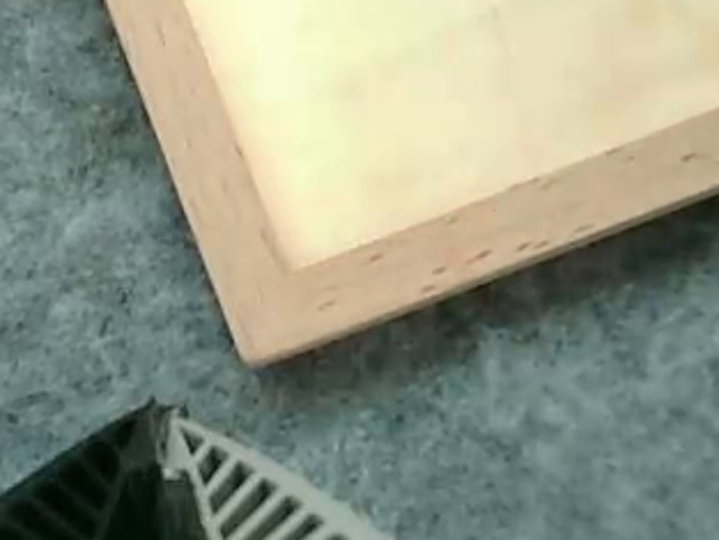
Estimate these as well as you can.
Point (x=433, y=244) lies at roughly 13.2 cm from the camera.
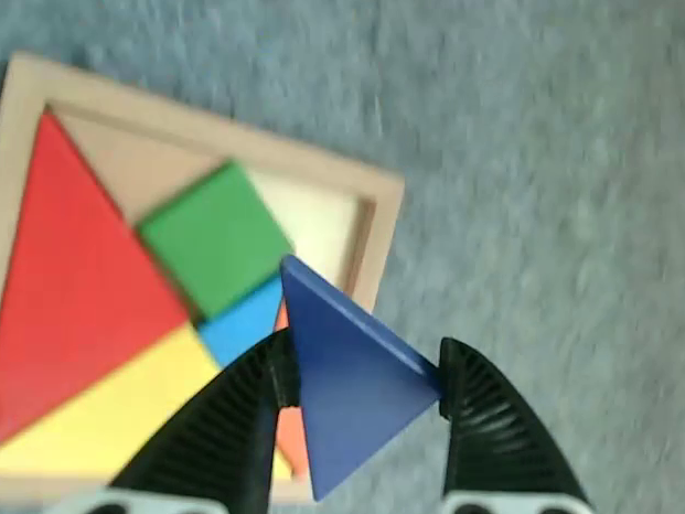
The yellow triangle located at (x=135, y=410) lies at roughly 15.3 cm from the camera.
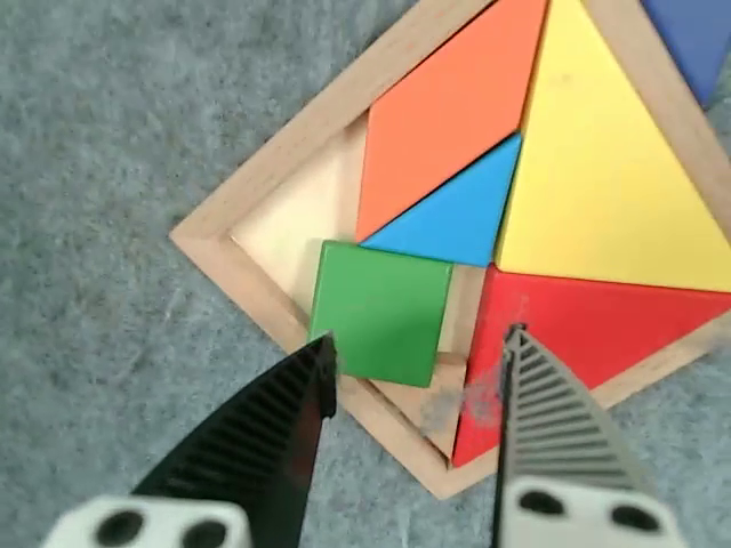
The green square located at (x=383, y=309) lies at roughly 14.1 cm from the camera.
